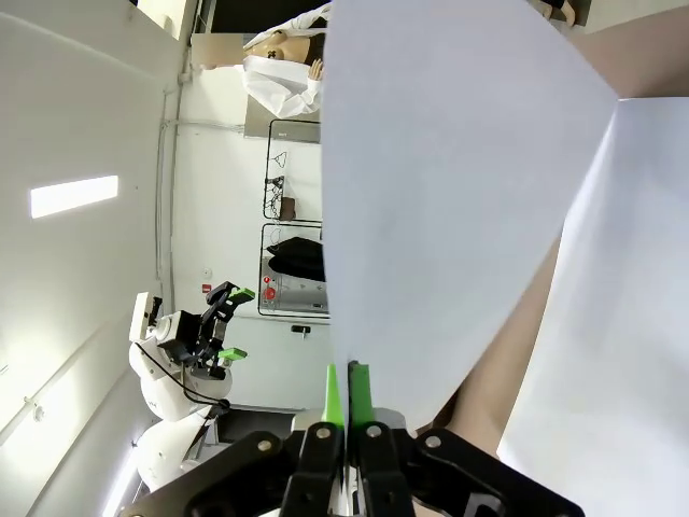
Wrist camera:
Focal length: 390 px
(1) How far is the spot at (65, 137) from where the picture was taken? (in centimeters)
Solution: It's 200 centimetres away.
(2) I want to know how far the spot at (106, 167) is from the spot at (112, 407). (in centimeters)
Solution: Straight line: 197 centimetres.
(3) Checking: how far is the spot at (106, 167) from my camera right now? (in centimeters)
Solution: 259 centimetres, roughly.
(4) Does the spot at (582, 423) fall at a range of less than 29 centimetres from the camera? (Y/N)
Solution: Y
(5) What's the depth of the spot at (243, 242) in this frame? (in centimeters)
Solution: It's 403 centimetres away.
(6) is the spot at (154, 365) further away than 100 centimetres from cam
(Y/N)
Solution: N
(7) Hey, which is nearer the camera, the spot at (112, 407) or the spot at (179, 207)?
Solution: Going with the spot at (112, 407).
